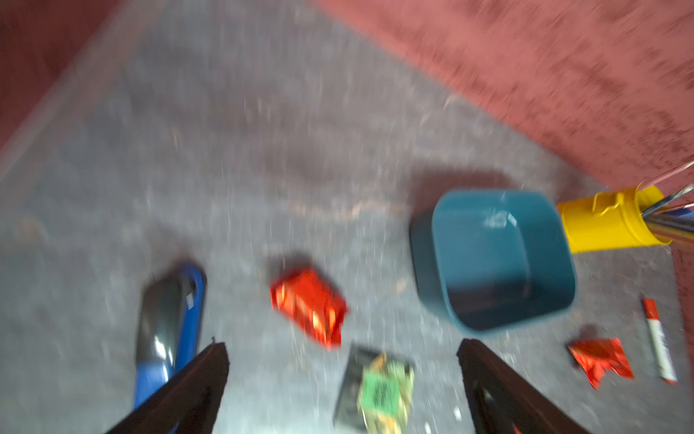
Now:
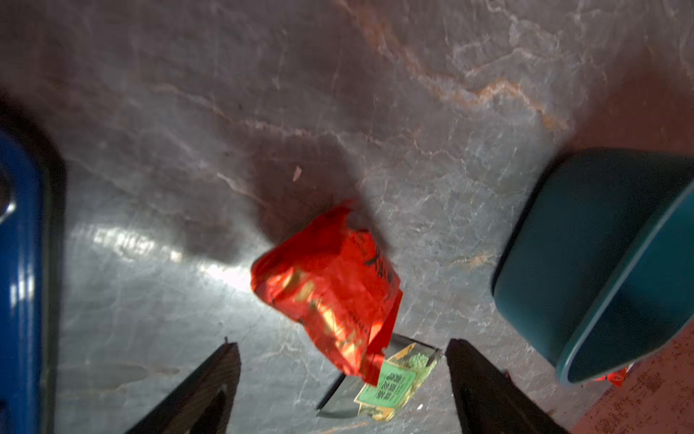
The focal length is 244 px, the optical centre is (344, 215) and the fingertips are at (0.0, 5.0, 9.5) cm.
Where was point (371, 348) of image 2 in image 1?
[332, 325]
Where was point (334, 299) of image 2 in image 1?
[303, 294]
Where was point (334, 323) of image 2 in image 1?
[305, 308]
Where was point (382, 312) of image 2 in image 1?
[331, 304]
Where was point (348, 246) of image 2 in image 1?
[304, 274]
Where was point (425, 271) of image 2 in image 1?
[367, 298]
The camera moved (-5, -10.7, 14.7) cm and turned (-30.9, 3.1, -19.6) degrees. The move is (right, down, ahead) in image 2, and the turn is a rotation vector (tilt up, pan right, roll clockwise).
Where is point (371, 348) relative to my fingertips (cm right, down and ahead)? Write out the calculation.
Same point in image 1: (332, 325)
Lens distortion: small
With the camera's turn undone = (332, 325) rotated by (30.9, -3.1, 19.6) degrees = (308, 177)
Parallax in y = 177 - 348 = -171 px
Pixels from centre = 177 - 215 = -38 px
Depth = (focal length * move down - pixels from centre * move ahead) / parallax = (244 * (-10.7) - (-38) * 14.7) / (-171) = (-2610.8 - (-558.6)) / (-171) = -2052.2 / (-171) = 12.0 cm
Right of the camera ~ 1.3 cm
Down from the camera ~ 6.1 cm
From the fingertips = (right, down, depth) - fingertips = (1.3, 6.1, 12.0) - (0.0, 5.0, 9.5) = (1.3, 1.1, 2.5) cm
Between the fingers? no
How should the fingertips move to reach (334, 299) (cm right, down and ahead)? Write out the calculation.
Same point in image 1: (303, 294)
Lens distortion: small
With the camera's turn undone = (303, 294) rotated by (30.9, -3.1, 19.6) degrees = (288, 141)
Parallax in y = 141 - 299 = -158 px
Pixels from centre = 141 - 215 = -74 px
Depth = (focal length * move down - pixels from centre * move ahead) / parallax = (244 * (-10.7) - (-74) * 14.7) / (-158) = (-2610.8 - (-1087.8)) / (-158) = -1523 / (-158) = 9.6 cm
Right of the camera ~ -0.4 cm
Down from the camera ~ 3.1 cm
From the fingertips = (right, down, depth) - fingertips = (-0.4, 3.1, 9.6) - (0.0, 5.0, 9.5) = (-0.4, -1.9, 0.1) cm
Between the fingers? maybe
